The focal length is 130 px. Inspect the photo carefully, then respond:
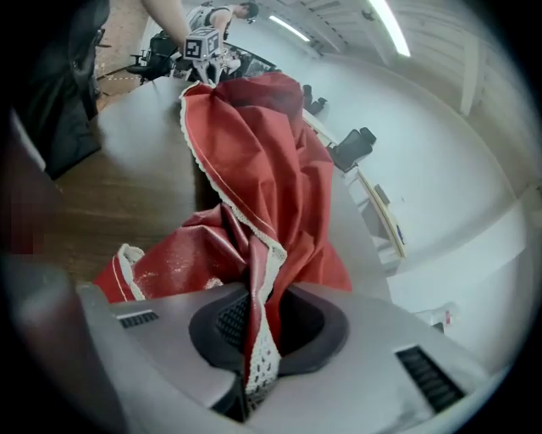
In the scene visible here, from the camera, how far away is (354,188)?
2.068 metres

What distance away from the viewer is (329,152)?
73.60 inches

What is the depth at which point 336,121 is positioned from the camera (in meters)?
2.319

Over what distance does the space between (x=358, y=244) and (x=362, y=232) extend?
74 millimetres

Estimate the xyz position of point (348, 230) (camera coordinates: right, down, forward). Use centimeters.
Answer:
(21.9, 4.8, 33.0)

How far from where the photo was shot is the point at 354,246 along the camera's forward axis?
30.9cm

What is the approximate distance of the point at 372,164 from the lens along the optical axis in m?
1.796

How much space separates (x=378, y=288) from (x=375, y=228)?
2.023 m

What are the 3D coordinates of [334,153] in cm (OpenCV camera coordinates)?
(111.8, -106.4, 199.3)

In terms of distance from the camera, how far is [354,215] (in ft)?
1.325

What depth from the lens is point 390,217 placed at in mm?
1017

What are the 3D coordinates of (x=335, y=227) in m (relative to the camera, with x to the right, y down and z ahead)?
(0.163, 0.034, 0.303)

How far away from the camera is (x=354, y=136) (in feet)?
6.079

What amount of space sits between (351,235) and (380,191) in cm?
137.3

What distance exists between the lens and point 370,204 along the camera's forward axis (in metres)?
1.840
